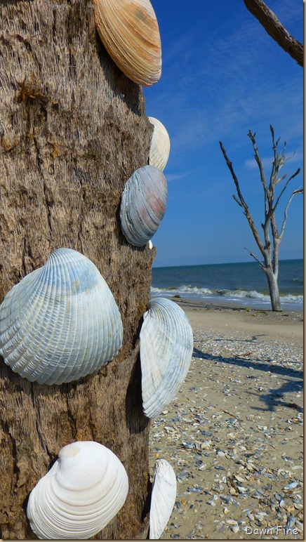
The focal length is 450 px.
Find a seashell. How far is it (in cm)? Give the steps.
Pixel: (163, 354)
Opposite edges: (154, 417), (169, 299)
Span in the image = sqrt((169 - 154)^2 + (417 - 299)^2) = 119 px
Real span ≈ 8.5 cm
Depth = focal length * real span / span in the image = 450 * 8.5 / 119 = 32.1 cm
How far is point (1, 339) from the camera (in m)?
0.279
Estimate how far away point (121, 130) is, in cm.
31.0
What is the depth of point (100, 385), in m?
0.302
